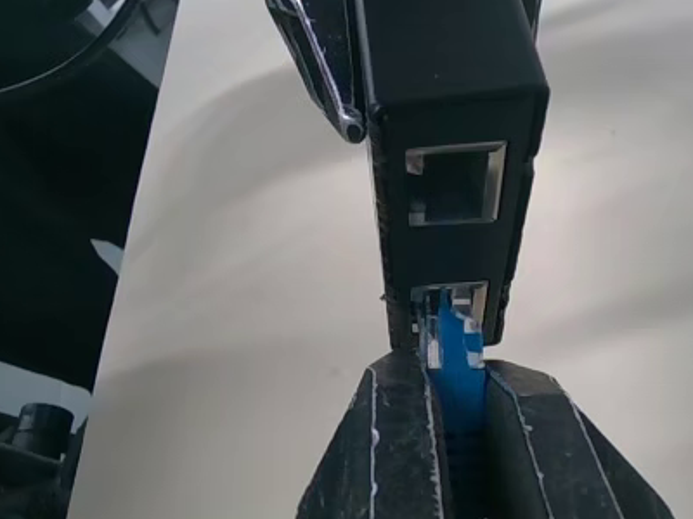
What distance separates the box located at 444,57 from the camera?
A) 13.3 centimetres
B) 7.9 centimetres
-> B
So how far away from us is the surface at 168,384 in this picture?
A) 17.8 centimetres
B) 27.0 centimetres
-> B
Taking 17 centimetres as the threshold, is the surface at 453,64 beyond it from the camera?
A) Yes
B) No
-> B
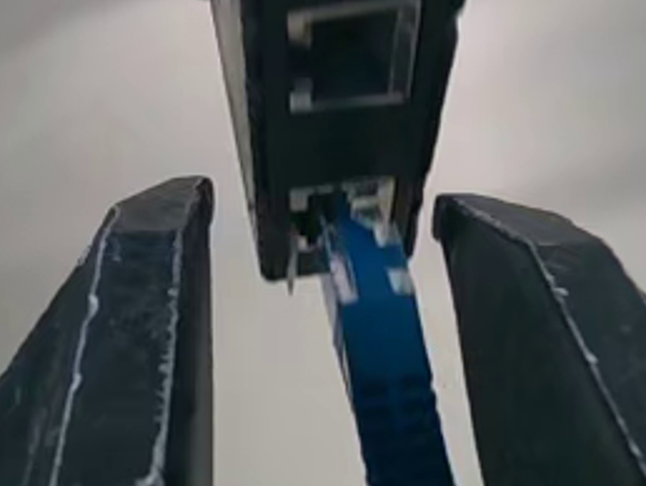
What distance separates the surface at 594,1 from the camera?
A) 60.8 centimetres
B) 23.7 centimetres
C) 37.9 centimetres
-> B
So how far away from us is the surface at 123,36 in this picture?
A) 29.0 centimetres
B) 122.2 centimetres
C) 14.1 centimetres
D) 59.5 centimetres
-> A
Taking 3 centimetres as the threshold, is the surface at 644,447 beyond it from the camera?
A) Yes
B) No
-> A
